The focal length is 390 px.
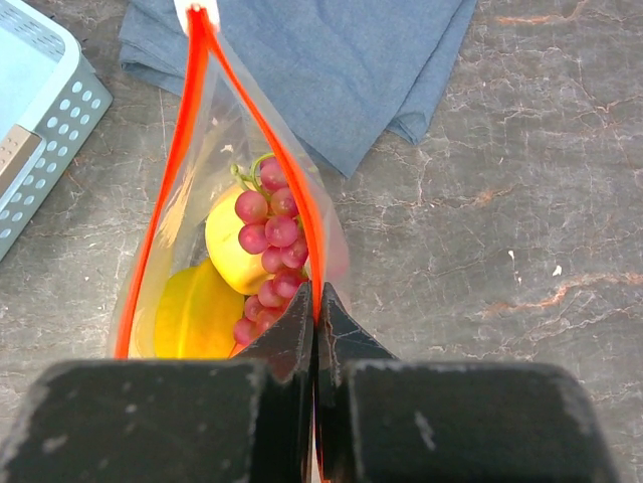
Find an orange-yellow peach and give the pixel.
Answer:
(196, 317)

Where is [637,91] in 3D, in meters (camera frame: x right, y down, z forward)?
(0.305, -0.146, 0.375)

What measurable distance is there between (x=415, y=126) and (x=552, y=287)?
0.192m

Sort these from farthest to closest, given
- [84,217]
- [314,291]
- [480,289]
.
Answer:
[480,289] → [84,217] → [314,291]

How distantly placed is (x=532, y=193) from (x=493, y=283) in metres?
0.091

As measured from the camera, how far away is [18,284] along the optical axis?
12.07 inches

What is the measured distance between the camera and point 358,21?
33.6 centimetres

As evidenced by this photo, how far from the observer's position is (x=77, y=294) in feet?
1.021

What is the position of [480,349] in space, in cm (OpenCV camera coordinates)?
(14.1, 9.4, 34.5)

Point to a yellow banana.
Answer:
(223, 243)

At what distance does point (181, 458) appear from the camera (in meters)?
0.030

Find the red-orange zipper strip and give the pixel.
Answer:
[302,201]

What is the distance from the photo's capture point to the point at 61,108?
9.91 inches

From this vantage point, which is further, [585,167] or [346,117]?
[585,167]

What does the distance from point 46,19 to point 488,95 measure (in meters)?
0.344

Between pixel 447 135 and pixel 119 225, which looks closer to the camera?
pixel 119 225

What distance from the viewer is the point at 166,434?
31mm

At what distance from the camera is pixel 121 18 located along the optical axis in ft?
1.066

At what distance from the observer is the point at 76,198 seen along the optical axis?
0.315 m

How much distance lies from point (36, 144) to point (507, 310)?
382 millimetres
